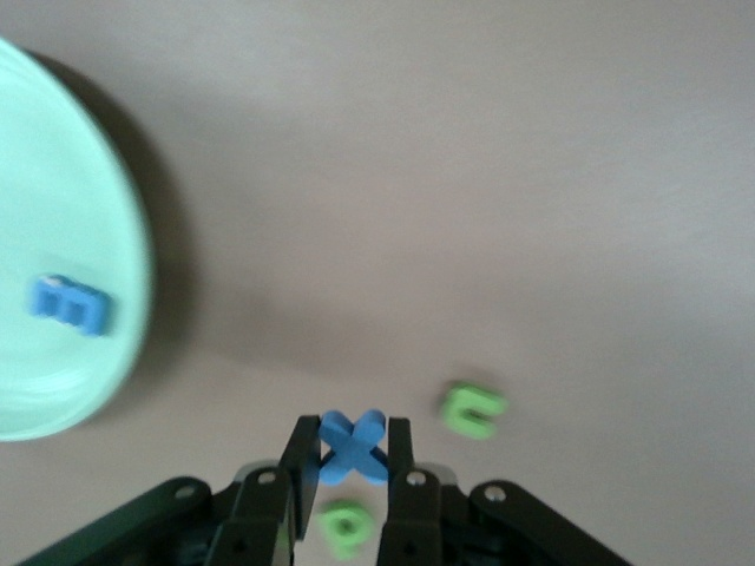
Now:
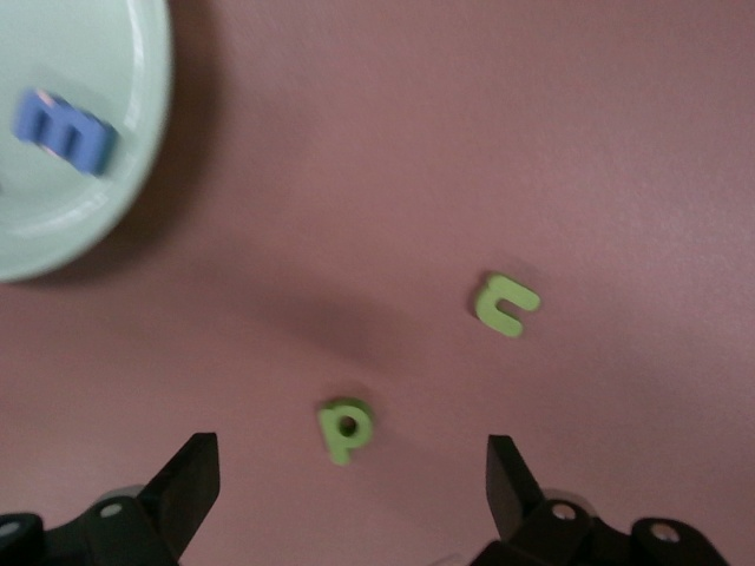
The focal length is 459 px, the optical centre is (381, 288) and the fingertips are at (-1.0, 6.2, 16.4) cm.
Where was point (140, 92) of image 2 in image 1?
[127, 265]
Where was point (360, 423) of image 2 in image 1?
[355, 522]
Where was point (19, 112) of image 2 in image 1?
[32, 296]
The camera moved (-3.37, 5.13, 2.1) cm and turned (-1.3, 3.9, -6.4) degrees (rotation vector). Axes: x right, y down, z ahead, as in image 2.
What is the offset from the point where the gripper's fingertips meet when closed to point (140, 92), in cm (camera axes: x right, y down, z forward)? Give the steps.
Match in image 1: (127, 265)
Lens distortion: small
With the camera's turn undone = (127, 265) rotated by (1.3, -3.9, 6.4) degrees = (89, 222)
Parallax in y = 222 - 92 = 130 px
Pixels from centre = 222 - 288 = -66 px
Depth = (focal length × move down - pixels from centre × move ahead) / parallax = (459 × 5.13 - (-66) × 2.1) / 130 = (2354.67 - (-138.6)) / 130 = 2493.27 / 130 = 19.2 cm
Right of the camera ≈ -10.2 cm
Down from the camera ≈ -8.3 cm
Offset = (right, down, depth) - fingertips = (-10.2, -8.3, 19.2) - (-1.0, 6.2, 16.4) = (-9.2, -14.5, 2.8) cm
Between the fingers? no
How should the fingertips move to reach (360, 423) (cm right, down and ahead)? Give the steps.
Match in image 1: (355, 522)
Lens distortion: small
With the camera's turn undone = (355, 522) rotated by (1.3, -3.9, 6.4) degrees = (299, 505)
Parallax in y = 505 - 423 = 82 px
Pixels from centre = 505 - 288 = 217 px
Depth = (focal length × move down - pixels from centre × move ahead) / parallax = (459 × 5.13 - 217 × 2.1) / 82 = (2354.67 - 455.7) / 82 = 1898.97 / 82 = 23.2 cm
Right of the camera = (x - centre x) × depth / focal length = (360 - 381) × 23.2 / 459 = -1.1 cm
Down from the camera = (y - centre y) × depth / focal length = (423 - 288) × 23.2 / 459 = 6.8 cm
Offset = (right, down, depth) - fingertips = (-1.1, 6.8, 23.2) - (-1.0, 6.2, 16.4) = (-0.1, 0.6, 6.8) cm
Between the fingers? no
